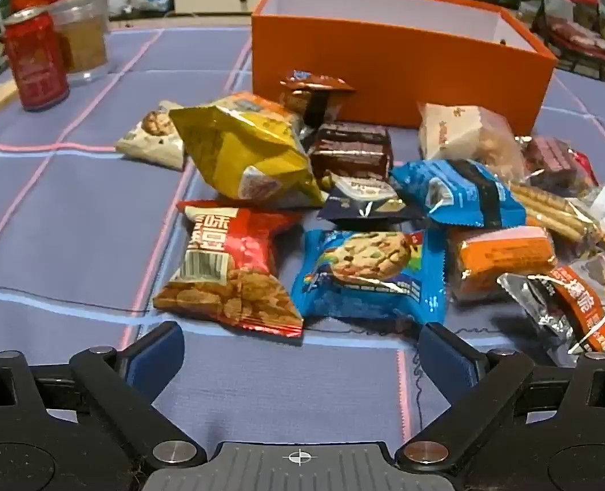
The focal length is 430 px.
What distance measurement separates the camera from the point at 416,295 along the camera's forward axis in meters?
0.23

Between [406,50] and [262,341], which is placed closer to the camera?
[262,341]

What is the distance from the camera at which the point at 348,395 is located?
21.7 centimetres

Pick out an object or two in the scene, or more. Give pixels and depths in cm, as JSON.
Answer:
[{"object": "table", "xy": [11, 224], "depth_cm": 28.9}]

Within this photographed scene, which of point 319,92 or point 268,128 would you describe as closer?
point 268,128

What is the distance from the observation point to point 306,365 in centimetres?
22.8

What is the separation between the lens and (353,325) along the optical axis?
9.76 inches

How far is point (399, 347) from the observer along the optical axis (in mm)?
238

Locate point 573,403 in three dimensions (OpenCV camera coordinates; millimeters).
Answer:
(54, 32, 69)

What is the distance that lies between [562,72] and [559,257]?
1.540 ft

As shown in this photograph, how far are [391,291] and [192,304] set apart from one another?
11.1cm

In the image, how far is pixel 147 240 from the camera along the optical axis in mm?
286

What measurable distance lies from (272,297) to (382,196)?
0.10 m

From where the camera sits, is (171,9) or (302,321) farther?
(171,9)

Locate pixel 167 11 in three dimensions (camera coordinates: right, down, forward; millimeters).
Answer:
(-556, -952, 1491)

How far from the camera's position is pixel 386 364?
0.23 meters

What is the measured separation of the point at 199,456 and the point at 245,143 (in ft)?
0.70

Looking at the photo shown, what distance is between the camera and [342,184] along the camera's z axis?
28.3 cm
